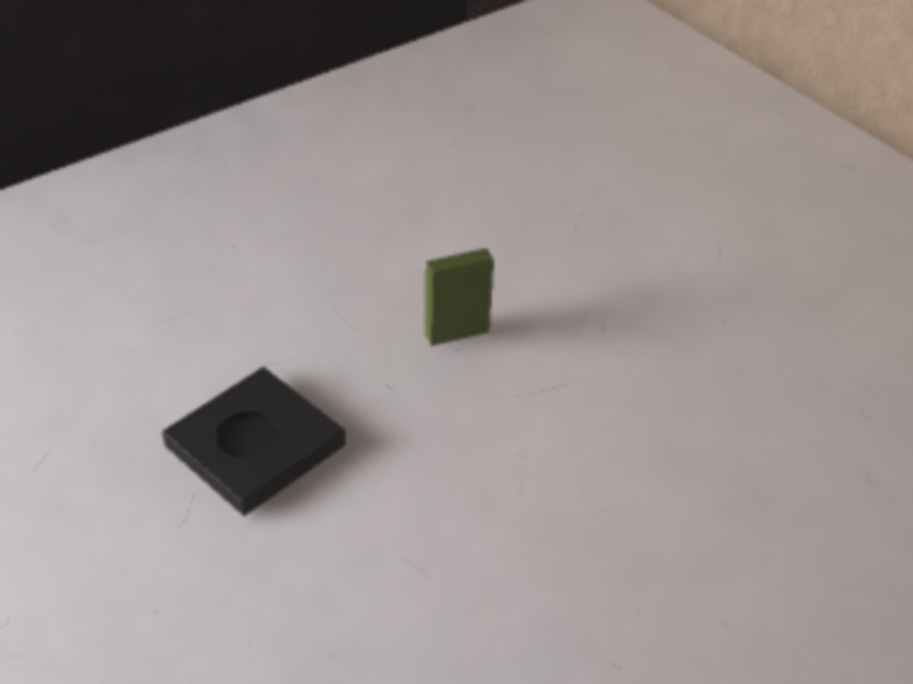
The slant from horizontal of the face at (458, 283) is 90°.
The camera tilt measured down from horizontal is 43°.
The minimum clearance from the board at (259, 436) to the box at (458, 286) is 9 cm.
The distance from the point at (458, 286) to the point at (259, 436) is 14 cm.
